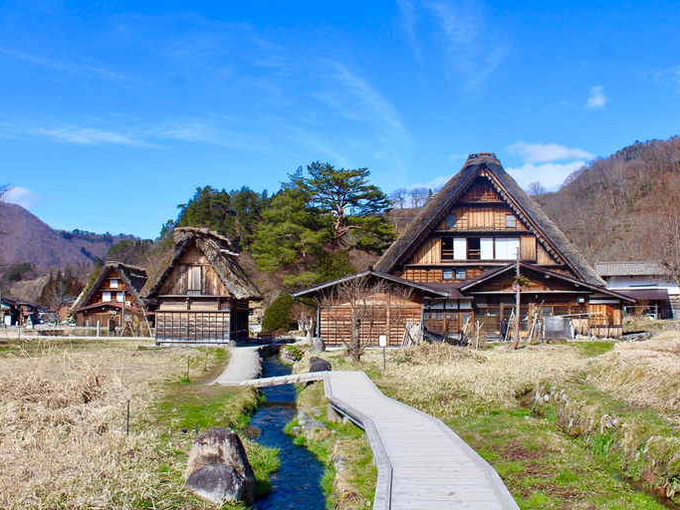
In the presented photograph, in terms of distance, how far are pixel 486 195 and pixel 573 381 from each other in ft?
73.8

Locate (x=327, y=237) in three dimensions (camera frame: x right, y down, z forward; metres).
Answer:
(-1.13, -1.52, 48.49)

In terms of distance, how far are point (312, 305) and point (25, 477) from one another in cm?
3172

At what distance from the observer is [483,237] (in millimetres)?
35269

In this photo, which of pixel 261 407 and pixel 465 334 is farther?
pixel 465 334

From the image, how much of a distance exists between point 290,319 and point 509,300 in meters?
17.3

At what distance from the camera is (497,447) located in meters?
10.4

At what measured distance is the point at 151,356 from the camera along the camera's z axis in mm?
27019

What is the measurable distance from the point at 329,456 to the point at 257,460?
5.04 ft

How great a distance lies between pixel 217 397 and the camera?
1618cm

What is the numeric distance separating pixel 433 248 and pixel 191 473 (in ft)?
91.0

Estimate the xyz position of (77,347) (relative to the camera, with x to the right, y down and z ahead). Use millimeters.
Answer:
(-14570, 5109, 30900)

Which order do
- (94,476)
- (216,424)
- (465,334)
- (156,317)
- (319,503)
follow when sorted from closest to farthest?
(94,476) → (319,503) → (216,424) → (465,334) → (156,317)

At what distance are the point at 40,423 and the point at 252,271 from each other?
2145 inches

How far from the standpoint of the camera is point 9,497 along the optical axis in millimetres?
7112

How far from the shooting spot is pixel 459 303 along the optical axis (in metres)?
31.8

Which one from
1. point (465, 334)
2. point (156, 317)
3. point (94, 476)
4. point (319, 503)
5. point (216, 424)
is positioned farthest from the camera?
point (156, 317)

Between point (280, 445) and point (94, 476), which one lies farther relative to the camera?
point (280, 445)

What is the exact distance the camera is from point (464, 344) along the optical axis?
28.3 metres

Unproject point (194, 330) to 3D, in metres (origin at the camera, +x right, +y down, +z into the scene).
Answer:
(-9.13, 4.73, 34.89)

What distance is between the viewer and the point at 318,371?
66.6ft

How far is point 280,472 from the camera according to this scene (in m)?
11.1
